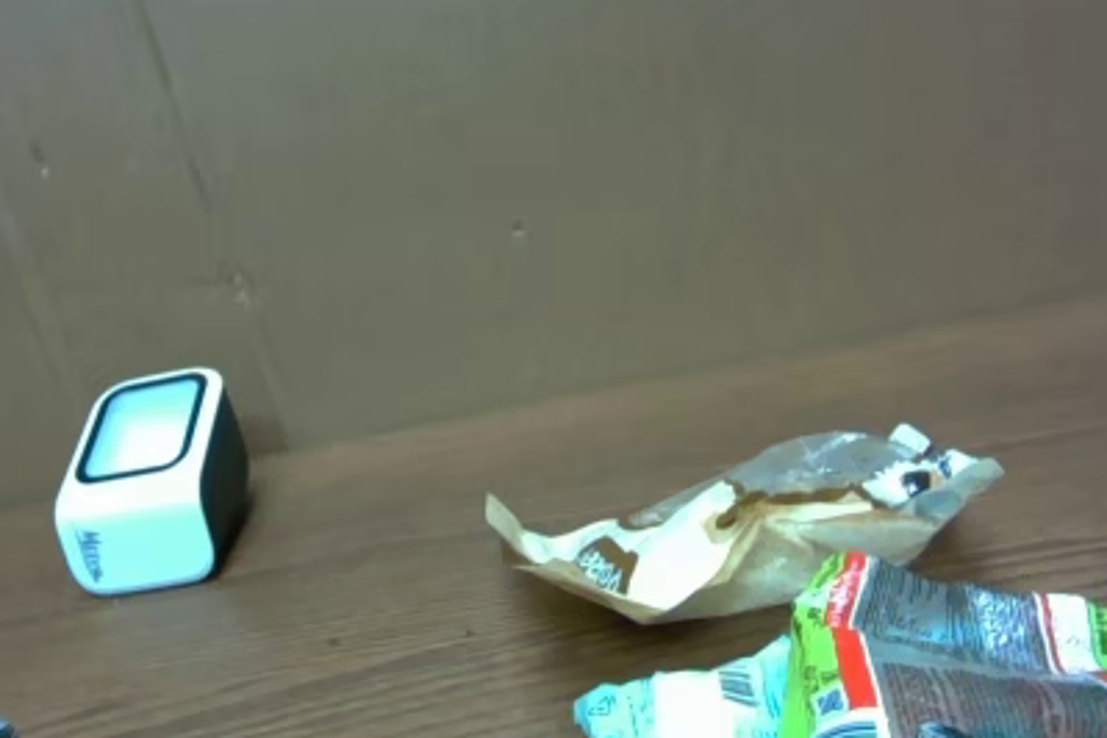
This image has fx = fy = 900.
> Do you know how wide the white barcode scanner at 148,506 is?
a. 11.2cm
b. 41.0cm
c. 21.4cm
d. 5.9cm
a
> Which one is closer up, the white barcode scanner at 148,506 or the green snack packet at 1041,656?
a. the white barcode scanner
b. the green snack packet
b
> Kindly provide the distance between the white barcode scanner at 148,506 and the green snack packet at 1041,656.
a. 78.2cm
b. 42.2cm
b
